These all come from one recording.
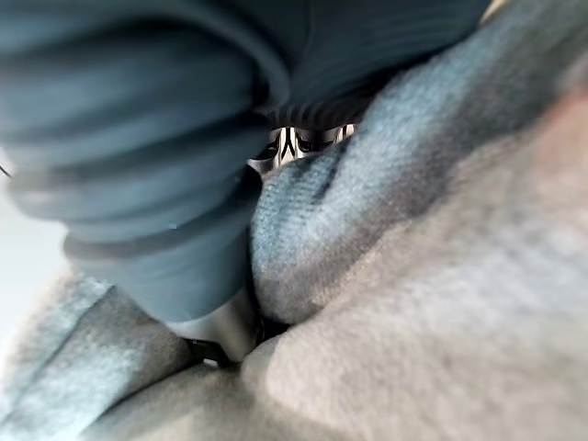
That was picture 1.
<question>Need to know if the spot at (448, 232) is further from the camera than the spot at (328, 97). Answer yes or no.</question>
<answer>no</answer>
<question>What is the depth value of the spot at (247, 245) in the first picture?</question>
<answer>approximately 0.068 metres</answer>
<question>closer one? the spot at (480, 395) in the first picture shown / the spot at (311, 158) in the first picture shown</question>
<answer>the spot at (480, 395) in the first picture shown</answer>
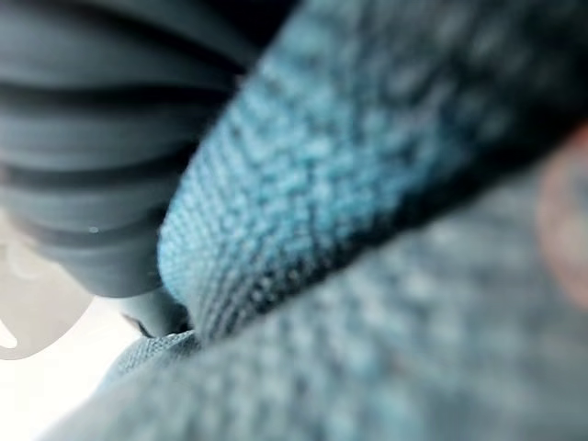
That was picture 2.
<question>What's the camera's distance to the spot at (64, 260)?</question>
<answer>approximately 0.081 metres</answer>
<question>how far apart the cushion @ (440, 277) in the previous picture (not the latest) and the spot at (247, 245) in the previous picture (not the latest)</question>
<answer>approximately 0.041 metres</answer>
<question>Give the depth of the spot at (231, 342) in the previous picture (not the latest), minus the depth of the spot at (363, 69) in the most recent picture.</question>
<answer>0.034 metres</answer>
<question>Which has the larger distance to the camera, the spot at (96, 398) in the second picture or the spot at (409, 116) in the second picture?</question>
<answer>the spot at (96, 398) in the second picture</answer>
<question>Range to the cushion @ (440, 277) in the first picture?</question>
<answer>approximately 0.048 metres</answer>
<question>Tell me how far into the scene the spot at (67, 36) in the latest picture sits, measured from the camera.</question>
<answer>approximately 0.032 metres</answer>
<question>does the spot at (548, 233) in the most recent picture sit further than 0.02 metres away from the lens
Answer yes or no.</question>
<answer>yes</answer>
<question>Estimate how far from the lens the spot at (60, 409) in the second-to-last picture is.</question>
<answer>approximately 0.067 metres</answer>
